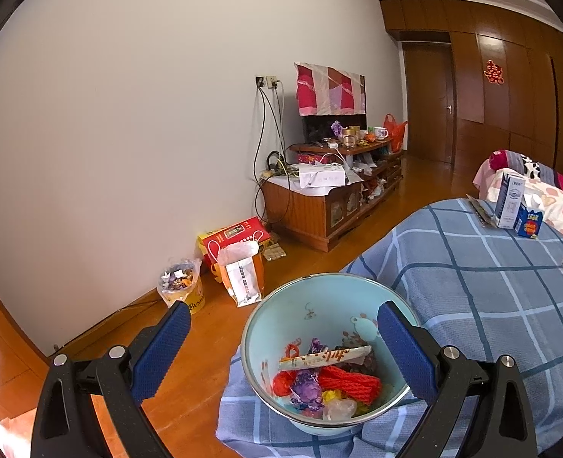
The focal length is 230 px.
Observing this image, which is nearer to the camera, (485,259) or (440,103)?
(485,259)

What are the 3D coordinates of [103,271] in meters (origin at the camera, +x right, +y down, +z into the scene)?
(-0.898, 0.204, 0.925)

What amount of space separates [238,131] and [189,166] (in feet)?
1.22

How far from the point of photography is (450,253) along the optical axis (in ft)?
1.08

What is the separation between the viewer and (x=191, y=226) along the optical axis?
1262 mm

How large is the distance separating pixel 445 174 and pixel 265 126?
9.019 feet

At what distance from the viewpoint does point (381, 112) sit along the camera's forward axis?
2.68m

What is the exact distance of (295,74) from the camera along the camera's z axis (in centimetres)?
147.9

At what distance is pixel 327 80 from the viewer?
1.43 metres

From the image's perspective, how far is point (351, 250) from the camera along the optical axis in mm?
1415

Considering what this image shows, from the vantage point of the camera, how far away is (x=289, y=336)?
1.200 ft

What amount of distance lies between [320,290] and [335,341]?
0.13m

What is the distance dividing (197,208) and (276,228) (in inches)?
22.52

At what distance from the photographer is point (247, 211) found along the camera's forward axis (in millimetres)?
1520

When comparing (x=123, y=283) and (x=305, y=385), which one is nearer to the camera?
(x=305, y=385)

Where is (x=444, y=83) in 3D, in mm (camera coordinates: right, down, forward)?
(2592, -2375, 2540)

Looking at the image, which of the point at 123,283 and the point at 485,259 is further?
the point at 123,283
